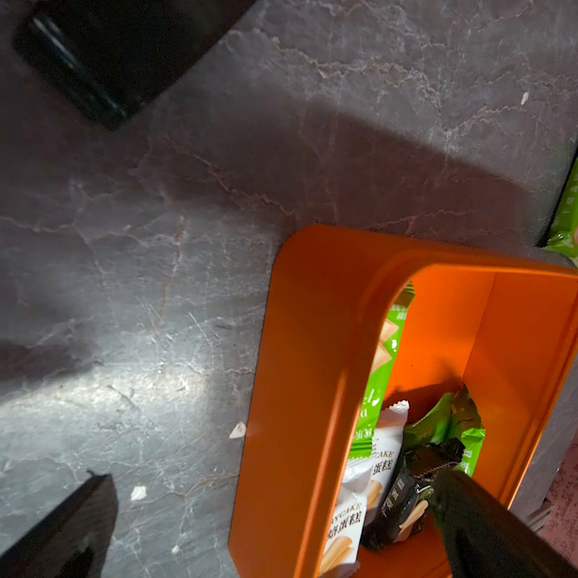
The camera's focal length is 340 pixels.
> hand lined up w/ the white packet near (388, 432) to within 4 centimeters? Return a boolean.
false
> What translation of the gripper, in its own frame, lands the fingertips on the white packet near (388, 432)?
6.8 centimeters to the right, then 7.3 centimeters down, then 8.6 centimeters forward
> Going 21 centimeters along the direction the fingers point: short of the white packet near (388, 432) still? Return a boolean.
false
